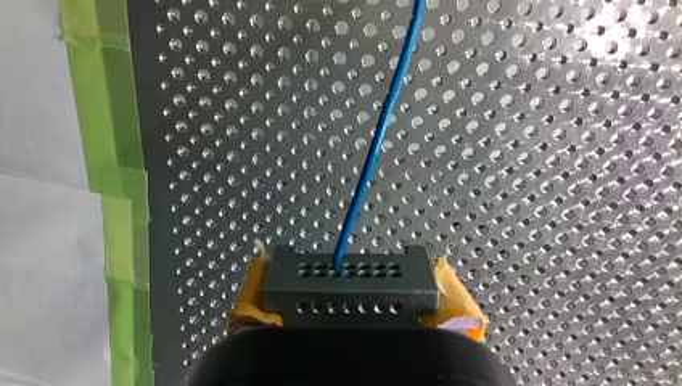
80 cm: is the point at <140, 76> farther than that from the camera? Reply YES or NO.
NO

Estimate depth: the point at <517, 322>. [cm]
About 41.3 cm

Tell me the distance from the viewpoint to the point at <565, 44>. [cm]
About 32.4 cm

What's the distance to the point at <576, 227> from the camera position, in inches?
About 14.8 in

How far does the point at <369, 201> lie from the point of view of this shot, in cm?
About 38.3 cm

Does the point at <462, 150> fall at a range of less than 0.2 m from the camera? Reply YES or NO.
NO

